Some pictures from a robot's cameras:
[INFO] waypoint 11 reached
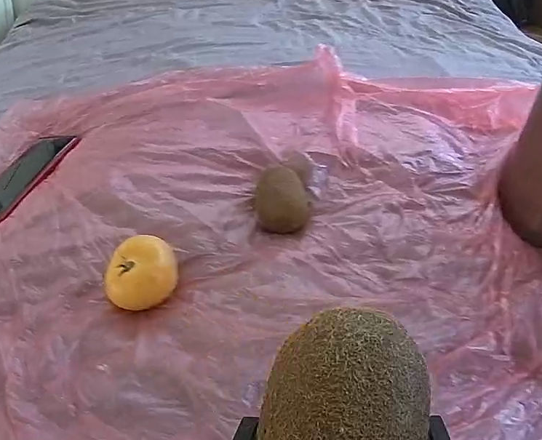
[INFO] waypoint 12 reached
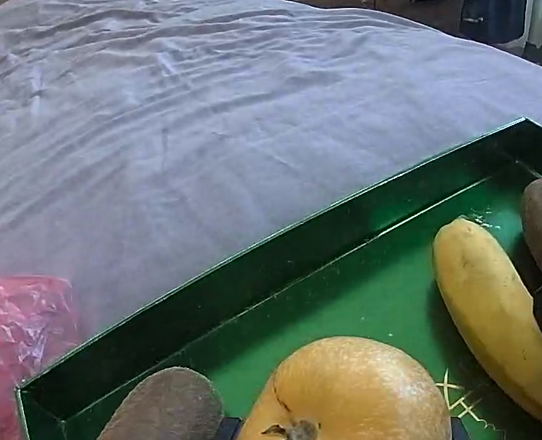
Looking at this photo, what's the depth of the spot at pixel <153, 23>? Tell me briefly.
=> I'd estimate 73.0cm.
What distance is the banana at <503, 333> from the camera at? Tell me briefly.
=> It's about 13.7cm away.
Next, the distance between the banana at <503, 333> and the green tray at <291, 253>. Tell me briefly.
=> approx 9.4cm
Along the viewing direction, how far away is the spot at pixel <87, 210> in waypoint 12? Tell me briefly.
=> Its depth is about 26.9cm.
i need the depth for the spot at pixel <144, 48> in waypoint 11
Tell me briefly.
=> The camera is 72.9cm from the spot at pixel <144, 48> in waypoint 11.
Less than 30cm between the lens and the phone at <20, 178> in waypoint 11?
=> No
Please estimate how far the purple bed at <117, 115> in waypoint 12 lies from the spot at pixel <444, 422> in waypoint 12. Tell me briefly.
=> Close to 37.3cm.
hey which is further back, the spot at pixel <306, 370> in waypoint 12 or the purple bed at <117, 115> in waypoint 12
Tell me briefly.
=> The farther one is the purple bed at <117, 115> in waypoint 12.
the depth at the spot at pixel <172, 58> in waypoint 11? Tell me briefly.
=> Roughly 64.9cm.
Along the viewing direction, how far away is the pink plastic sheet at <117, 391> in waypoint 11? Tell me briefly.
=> Around 23.9cm.
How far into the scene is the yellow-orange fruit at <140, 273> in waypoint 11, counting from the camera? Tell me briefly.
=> About 28.7cm from the camera.
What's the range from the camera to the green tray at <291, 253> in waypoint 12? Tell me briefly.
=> Approximately 19.3cm.
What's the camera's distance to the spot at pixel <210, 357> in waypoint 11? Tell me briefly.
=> 25.2cm or so.
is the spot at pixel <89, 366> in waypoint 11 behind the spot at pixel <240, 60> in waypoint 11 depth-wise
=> No
